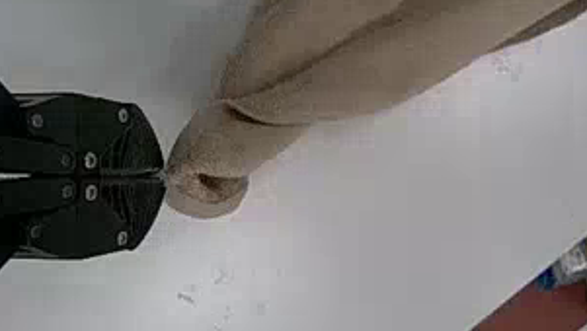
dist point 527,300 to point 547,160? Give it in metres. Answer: 2.07 metres
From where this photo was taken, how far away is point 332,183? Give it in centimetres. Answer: 38 centimetres
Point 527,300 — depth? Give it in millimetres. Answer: 2156 millimetres
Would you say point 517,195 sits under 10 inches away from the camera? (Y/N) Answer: N
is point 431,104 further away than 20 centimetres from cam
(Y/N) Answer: Y
